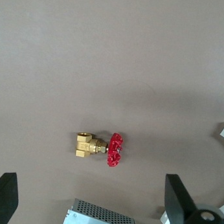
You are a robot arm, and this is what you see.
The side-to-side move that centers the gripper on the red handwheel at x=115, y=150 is 0.9 in to the right.
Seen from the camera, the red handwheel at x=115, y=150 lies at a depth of 14.7 in.
